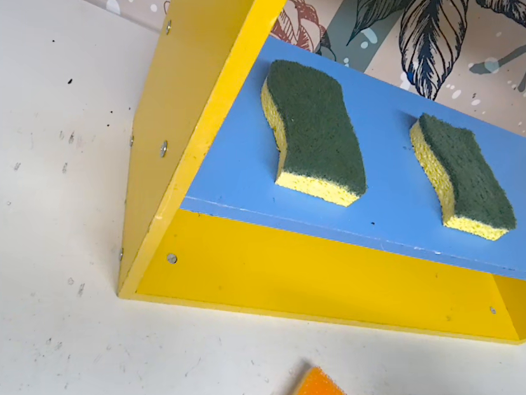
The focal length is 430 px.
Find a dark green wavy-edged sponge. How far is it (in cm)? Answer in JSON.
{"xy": [303, 94], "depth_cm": 33.2}
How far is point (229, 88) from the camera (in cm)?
20.1
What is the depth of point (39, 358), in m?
0.31
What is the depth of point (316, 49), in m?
0.64
